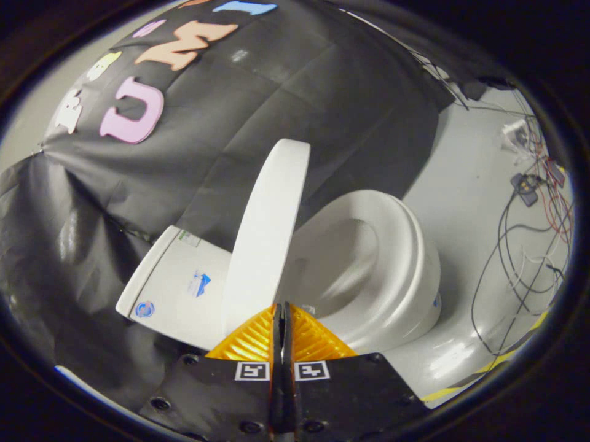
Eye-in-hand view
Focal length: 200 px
Need depth of the white toilet near (378, 270) from the camera. Answer in centimetres. 21.1 centimeters
depth check: pixel (151, 169) vs pixel (267, 325), which is farther pixel (151, 169)
Is pixel (248, 179) out past 38 centimeters from the camera? (yes/no) yes
Tell me the distance from the viewpoint to pixel (262, 234). Answer in centimetres. 14.4 centimeters
How far does pixel (390, 142) lie from the point of view of this shot (centimetres)? 62.9 centimeters
